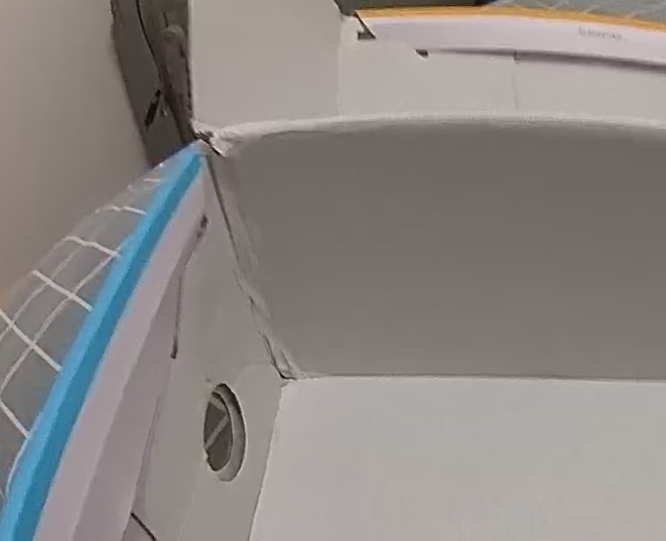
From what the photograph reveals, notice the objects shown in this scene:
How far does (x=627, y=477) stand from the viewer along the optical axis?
0.668 feet

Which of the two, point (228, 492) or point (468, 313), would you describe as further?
point (468, 313)

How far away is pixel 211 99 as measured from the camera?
20.9cm

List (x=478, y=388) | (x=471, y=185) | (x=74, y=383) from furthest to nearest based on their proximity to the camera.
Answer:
(x=478, y=388)
(x=471, y=185)
(x=74, y=383)

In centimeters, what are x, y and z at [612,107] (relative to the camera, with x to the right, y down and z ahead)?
(17.6, -11.8, 37.8)

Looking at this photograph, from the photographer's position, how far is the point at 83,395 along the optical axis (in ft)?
0.434

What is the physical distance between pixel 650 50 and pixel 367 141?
28.5 centimetres

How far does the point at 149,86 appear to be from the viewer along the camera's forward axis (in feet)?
2.436

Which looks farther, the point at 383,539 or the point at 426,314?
the point at 426,314

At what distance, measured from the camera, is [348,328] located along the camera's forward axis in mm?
248

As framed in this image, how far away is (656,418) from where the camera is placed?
0.725 feet

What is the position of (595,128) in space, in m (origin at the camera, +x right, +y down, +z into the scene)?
(0.077, -0.047, 0.176)

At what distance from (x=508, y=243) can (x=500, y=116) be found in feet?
0.158

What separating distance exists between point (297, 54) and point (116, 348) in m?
0.215

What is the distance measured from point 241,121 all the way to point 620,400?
188mm

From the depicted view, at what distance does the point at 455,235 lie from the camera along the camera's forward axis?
0.693 feet

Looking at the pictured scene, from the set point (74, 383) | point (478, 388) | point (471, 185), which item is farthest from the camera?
point (478, 388)

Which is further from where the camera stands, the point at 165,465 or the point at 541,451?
the point at 541,451

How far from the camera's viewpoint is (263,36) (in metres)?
0.261

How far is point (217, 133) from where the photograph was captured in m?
0.202

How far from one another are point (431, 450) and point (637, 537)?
8.6 centimetres

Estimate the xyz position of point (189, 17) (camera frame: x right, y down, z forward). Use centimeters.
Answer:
(-5.3, -8.9, 20.0)

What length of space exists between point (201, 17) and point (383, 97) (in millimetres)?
221
